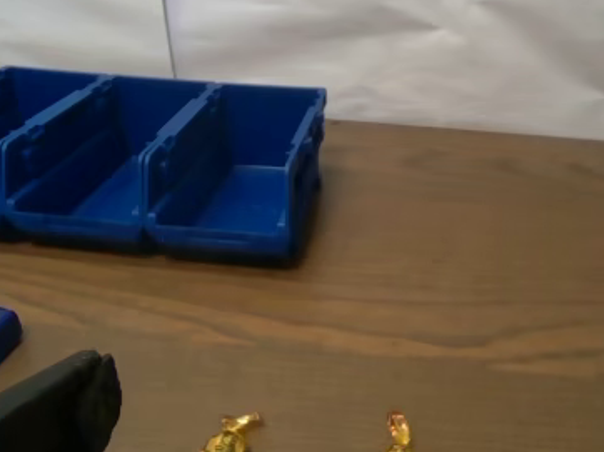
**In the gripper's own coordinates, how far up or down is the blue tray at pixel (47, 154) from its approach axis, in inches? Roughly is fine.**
down 4in

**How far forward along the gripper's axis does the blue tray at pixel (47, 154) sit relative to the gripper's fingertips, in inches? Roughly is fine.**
11in

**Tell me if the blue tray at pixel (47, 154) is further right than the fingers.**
no

